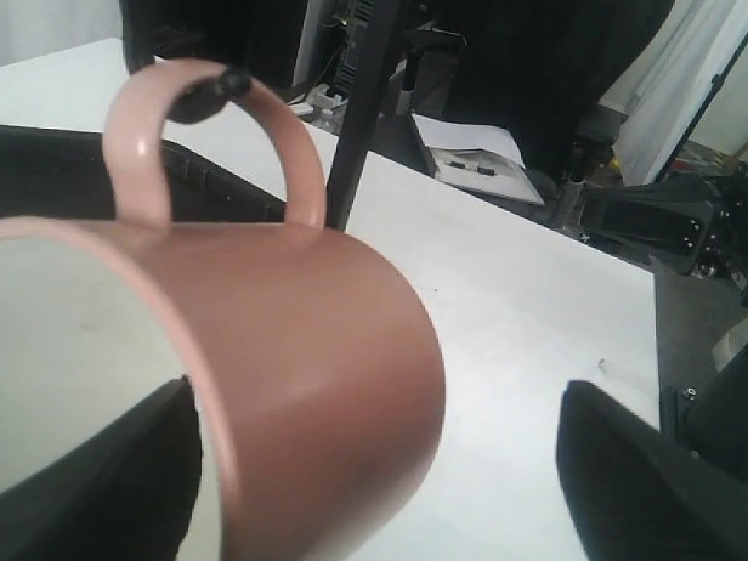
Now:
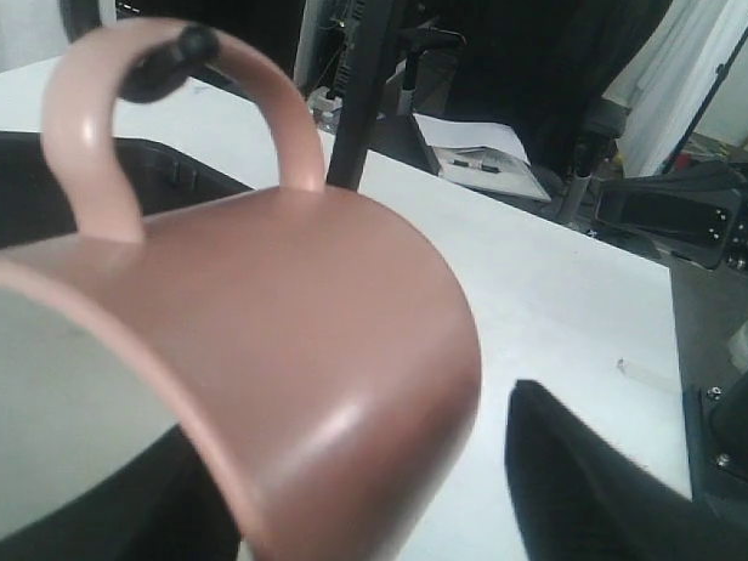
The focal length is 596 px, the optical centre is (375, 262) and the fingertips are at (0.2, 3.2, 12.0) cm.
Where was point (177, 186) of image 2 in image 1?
[188, 182]
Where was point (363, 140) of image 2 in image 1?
[363, 142]
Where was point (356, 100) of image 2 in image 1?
[358, 104]
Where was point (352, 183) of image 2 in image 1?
[351, 187]
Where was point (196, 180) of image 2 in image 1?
[206, 178]
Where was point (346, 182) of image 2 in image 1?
[345, 186]
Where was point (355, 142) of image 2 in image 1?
[355, 145]
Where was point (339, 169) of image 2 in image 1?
[339, 169]
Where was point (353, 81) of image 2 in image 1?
[356, 88]
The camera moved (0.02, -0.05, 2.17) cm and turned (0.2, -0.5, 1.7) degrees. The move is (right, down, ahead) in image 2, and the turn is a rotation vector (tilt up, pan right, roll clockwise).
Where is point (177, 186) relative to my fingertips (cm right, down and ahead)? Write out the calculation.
Same point in image 1: (188, 182)
Lens distortion: small, but the shift is too small to rely on once the turn is undone
Depth ≈ 27.7 cm
Right of the camera = (x − centre x) × depth ÷ focal length = (177 − 375) × 27.7 ÷ 596 = -9.2 cm
Down from the camera = (y − centre y) × depth ÷ focal length = (186 − 262) × 27.7 ÷ 596 = -3.5 cm
Offset = (right, down, depth) − fingertips = (-9.2, -3.5, 27.7) − (0.2, 3.2, 12.0) = (-9.4, -6.7, 15.7) cm
Would closing now pinch that exact spot? no
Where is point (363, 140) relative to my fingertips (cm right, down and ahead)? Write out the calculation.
Same point in image 1: (363, 142)
Lens distortion: small
Corrected for the turn = (363, 142) rotated by (-0.2, 0.5, -1.7) degrees = (365, 145)
Shift in y = 145 − 140 = 5 px, too small to triangulate
Depth ≈ 22.1 cm
Right of the camera = (x − centre x) × depth ÷ focal length = (363 − 375) × 22.1 ÷ 596 = -0.4 cm
Down from the camera = (y − centre y) × depth ÷ focal length = (140 − 262) × 22.1 ÷ 596 = -4.5 cm
Offset = (right, down, depth) − fingertips = (-0.4, -4.5, 22.1) − (0.2, 3.2, 12.0) = (-0.6, -7.7, 10.1) cm
Would closing now pinch that exact spot? no
